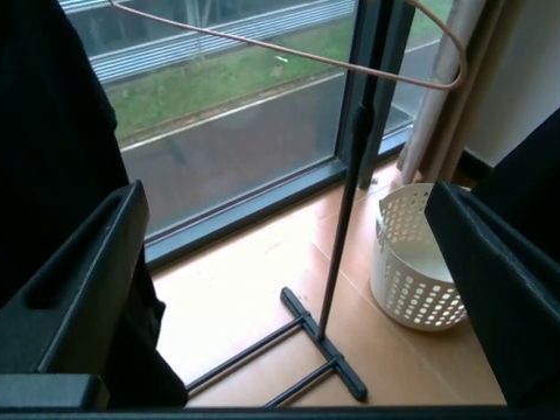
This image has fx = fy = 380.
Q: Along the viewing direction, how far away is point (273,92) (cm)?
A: 117.2
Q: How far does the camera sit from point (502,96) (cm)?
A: 150.0
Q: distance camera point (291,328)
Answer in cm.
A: 113.7
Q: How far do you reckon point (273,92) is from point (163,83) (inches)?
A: 13.7
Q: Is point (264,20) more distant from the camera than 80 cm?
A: yes
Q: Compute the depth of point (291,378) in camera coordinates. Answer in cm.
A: 106.8
